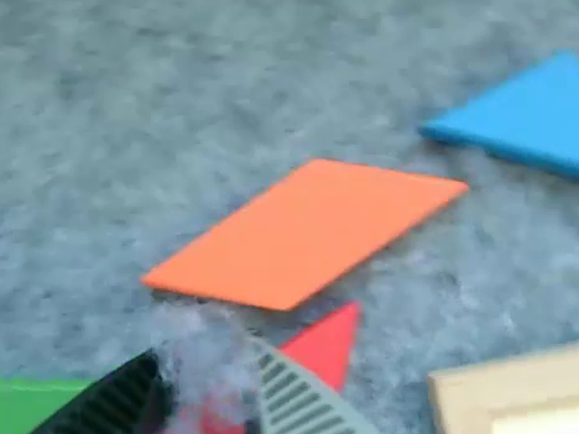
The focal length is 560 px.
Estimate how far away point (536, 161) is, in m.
0.121
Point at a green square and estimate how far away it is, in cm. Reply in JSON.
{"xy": [1, 433], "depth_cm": 12.8}
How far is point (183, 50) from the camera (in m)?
0.137
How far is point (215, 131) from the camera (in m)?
0.135
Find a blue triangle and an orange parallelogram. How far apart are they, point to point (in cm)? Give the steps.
Blue triangle: at (538, 118), depth ≈ 11.9 cm
Orange parallelogram: at (309, 231), depth ≈ 12.2 cm
Difference across the image ≈ 5.3 cm
Depth difference = 12.2 - 11.9 = 0.3 cm
Distance = √(difference across the image² + depth difference²) = √(5.3² + 0.3²) = 5.3 cm
